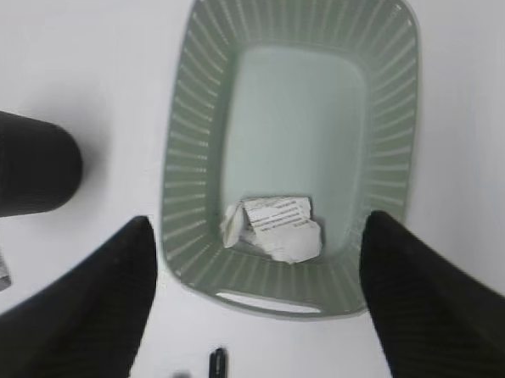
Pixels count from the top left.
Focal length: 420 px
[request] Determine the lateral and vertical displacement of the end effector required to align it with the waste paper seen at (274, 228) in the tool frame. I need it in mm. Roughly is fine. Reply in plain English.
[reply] It's 14 millimeters right and 113 millimeters down.
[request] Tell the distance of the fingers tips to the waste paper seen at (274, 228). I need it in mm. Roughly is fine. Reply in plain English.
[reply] 209 millimeters in a straight line.
